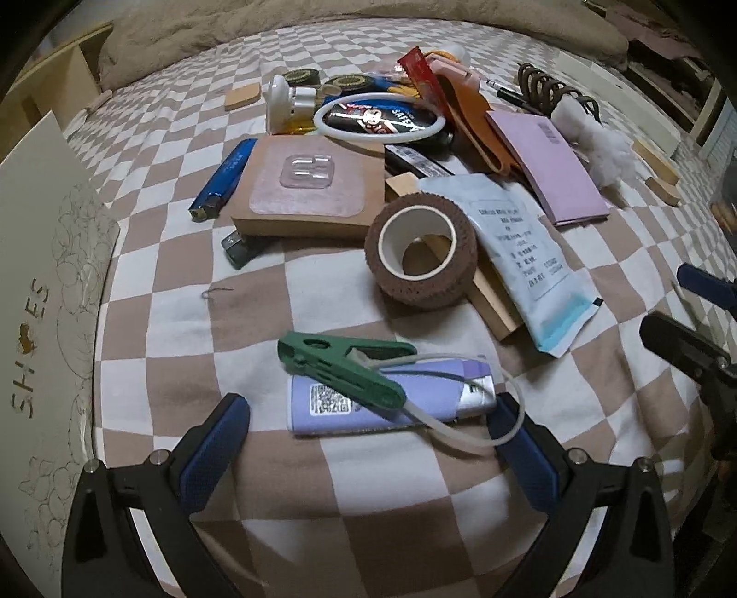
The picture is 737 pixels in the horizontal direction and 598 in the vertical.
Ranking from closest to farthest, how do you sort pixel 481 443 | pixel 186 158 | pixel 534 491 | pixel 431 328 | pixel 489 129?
pixel 534 491 < pixel 481 443 < pixel 431 328 < pixel 489 129 < pixel 186 158

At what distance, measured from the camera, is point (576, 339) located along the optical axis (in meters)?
0.106

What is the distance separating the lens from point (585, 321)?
0.110 metres

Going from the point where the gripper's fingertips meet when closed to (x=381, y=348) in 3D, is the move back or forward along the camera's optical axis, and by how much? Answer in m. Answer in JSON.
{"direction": "back", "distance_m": 0.028}

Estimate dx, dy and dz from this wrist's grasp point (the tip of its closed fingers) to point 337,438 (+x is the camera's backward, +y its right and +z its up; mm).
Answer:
(36, -10, -9)

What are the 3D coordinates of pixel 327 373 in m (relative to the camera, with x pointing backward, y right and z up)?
(-0.095, -0.013, -0.020)

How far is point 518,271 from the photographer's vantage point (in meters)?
0.098

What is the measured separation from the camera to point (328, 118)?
147 mm

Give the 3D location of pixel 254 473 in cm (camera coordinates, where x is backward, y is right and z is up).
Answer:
(-8.8, -4.1, -5.9)

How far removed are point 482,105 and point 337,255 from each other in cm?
15.8

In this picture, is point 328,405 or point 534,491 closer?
point 534,491

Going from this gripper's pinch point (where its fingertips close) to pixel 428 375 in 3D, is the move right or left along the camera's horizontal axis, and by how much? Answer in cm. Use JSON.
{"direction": "right", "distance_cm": 2.2}

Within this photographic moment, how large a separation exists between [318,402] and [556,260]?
5.01 inches

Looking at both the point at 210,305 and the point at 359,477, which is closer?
the point at 359,477

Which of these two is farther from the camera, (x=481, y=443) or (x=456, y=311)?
(x=456, y=311)

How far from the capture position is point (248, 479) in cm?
8.6

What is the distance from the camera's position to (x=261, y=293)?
0.395 ft

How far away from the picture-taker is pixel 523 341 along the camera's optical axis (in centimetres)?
10.7

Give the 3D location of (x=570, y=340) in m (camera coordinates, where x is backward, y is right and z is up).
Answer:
(-0.091, 0.082, -0.010)

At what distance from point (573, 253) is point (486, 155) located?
0.246ft

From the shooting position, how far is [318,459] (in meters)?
0.091

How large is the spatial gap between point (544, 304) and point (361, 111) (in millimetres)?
155

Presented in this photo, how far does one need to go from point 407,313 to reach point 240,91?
1.085 ft

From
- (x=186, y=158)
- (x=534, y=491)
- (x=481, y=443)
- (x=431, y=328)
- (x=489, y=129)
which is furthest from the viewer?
(x=186, y=158)

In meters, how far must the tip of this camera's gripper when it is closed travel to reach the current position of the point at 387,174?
0.118

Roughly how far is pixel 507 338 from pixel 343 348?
0.068 m

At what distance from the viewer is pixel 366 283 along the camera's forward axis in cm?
12.1
